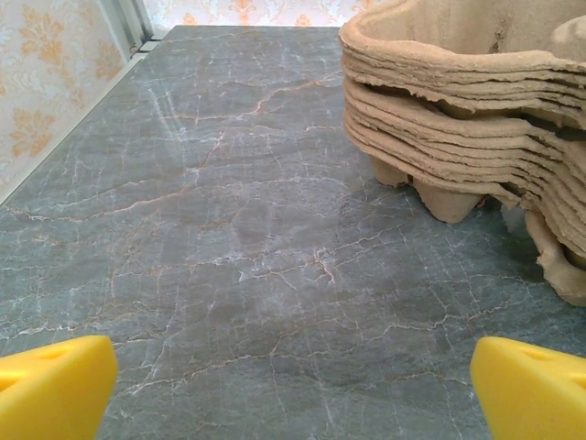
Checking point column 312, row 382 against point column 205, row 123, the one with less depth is point column 312, row 382.
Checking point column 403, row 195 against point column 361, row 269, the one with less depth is point column 361, row 269.
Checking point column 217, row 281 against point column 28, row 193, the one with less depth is point column 217, row 281.
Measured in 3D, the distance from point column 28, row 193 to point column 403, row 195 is 26 centimeters.
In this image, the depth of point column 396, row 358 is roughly 16 centimeters.
